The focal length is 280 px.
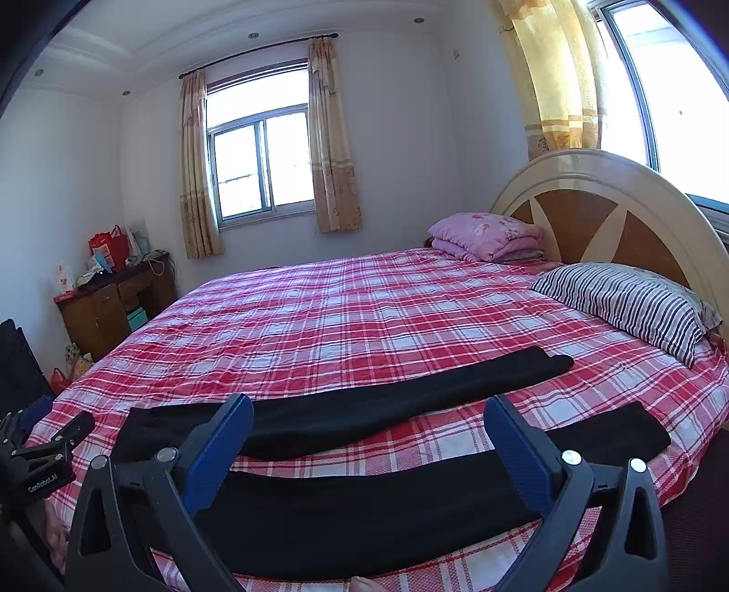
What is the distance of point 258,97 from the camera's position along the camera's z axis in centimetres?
187.1

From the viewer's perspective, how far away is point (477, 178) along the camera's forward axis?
73.46 inches

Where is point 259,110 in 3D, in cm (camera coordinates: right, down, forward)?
(-96.6, -184.5, 192.8)

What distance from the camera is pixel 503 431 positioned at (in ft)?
0.296

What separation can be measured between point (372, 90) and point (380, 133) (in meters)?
0.449

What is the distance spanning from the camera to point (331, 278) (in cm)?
124.3

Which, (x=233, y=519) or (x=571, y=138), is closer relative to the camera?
(x=233, y=519)

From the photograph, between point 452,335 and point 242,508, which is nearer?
point 242,508

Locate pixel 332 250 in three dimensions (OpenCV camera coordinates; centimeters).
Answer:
(-28.7, -54.3, 238.3)

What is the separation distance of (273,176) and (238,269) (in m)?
0.915

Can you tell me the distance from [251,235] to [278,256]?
1.054ft

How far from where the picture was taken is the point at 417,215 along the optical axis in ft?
7.594

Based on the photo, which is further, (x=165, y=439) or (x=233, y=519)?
(x=165, y=439)

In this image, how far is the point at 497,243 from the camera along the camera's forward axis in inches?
44.28

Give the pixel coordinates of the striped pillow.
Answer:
(624, 305)

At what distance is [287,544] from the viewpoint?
0.218 metres

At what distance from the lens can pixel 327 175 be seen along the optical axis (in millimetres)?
2040

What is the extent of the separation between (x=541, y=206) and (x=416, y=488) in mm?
1437
